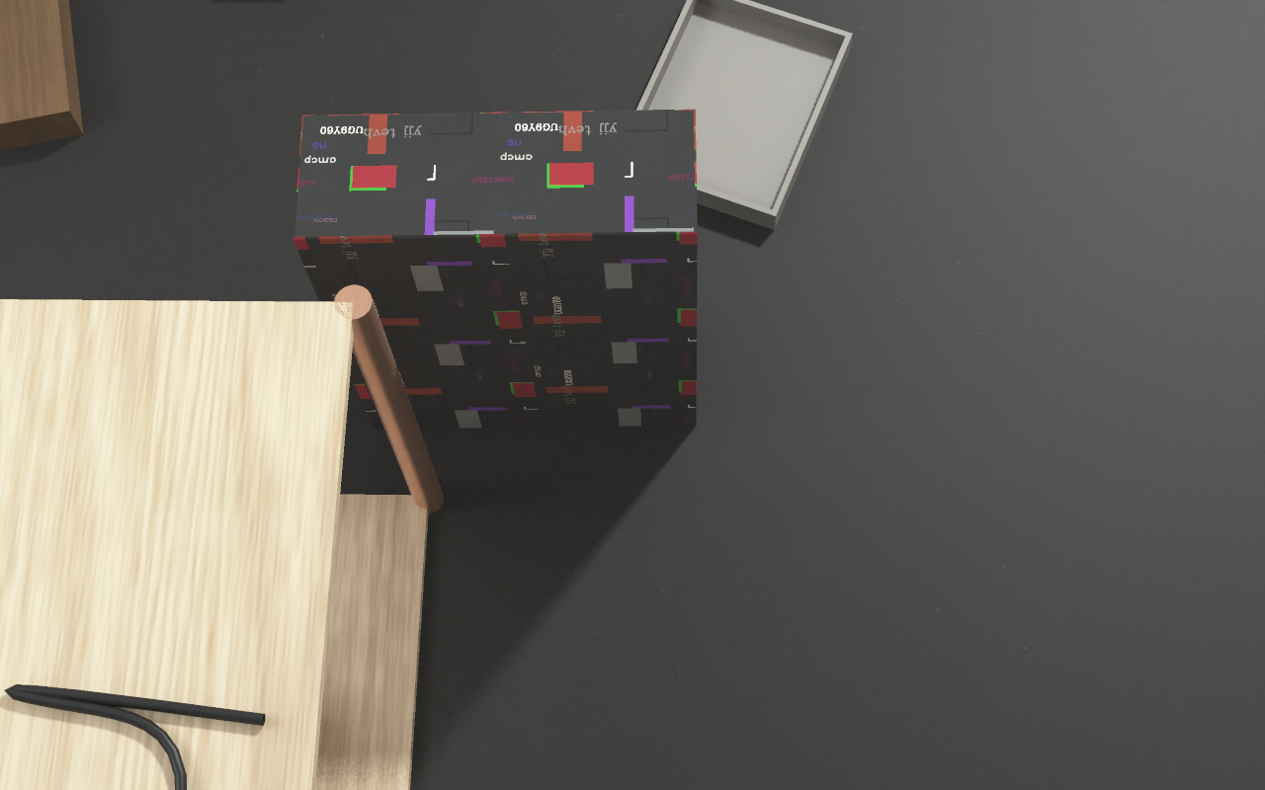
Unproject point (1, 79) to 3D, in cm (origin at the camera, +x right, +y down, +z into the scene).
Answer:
(-34.5, -17.3, 104.3)

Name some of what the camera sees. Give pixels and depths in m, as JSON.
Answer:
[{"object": "tray", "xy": [748, 98], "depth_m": 1.051}]

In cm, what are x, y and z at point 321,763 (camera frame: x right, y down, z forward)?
(-14.9, 17.7, 91.4)

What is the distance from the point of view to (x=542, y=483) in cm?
97.2

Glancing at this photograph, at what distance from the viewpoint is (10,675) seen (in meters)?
0.698

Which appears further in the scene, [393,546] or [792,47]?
[792,47]

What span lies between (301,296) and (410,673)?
0.218m

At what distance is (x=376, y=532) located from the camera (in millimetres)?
957

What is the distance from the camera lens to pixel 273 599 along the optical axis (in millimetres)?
706

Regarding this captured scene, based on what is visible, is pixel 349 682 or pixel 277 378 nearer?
pixel 277 378

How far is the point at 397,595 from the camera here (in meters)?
0.945

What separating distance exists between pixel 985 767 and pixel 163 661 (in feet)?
1.342

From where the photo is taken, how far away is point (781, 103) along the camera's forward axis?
1.049m

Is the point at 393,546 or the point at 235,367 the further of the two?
the point at 393,546

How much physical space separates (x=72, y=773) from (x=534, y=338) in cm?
29.7

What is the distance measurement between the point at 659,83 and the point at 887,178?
0.137 meters

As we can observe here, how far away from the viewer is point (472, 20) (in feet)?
3.540

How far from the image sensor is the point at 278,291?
3.338ft
